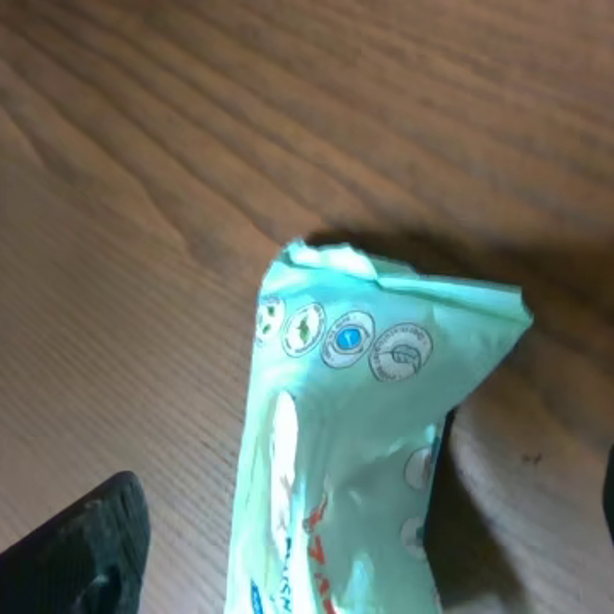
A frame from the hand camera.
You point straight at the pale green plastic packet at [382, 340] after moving 0.2 in to the right and 0.7 in up.
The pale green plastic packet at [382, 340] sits 4.4 in from the camera.
